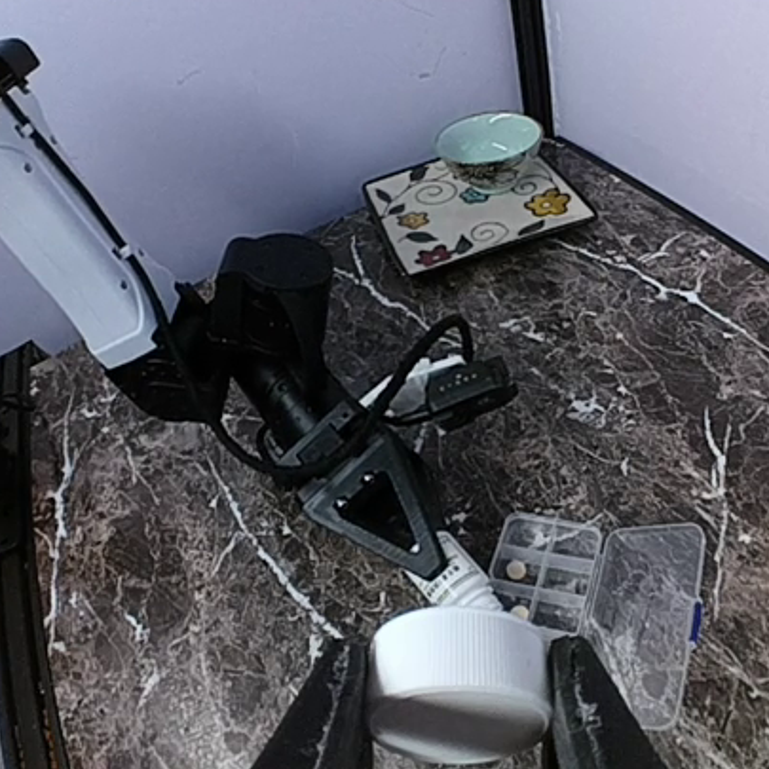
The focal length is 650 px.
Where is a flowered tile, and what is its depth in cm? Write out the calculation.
Position in the image: (437, 223)
Opposite edges: (382, 231), (559, 176)
Apparent size = √((559 − 382)² + (231 − 176)²) = 185 px
True size ≈ 20.9 cm
Depth = focal length × true size ÷ apparent size = 650 × 20.9 ÷ 185 = 73.4 cm
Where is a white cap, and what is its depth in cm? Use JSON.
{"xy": [458, 688], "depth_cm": 7.7}
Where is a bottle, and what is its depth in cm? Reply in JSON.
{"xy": [462, 587], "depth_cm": 33.6}
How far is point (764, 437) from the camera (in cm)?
44.4
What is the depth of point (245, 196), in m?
0.729
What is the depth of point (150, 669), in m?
0.376
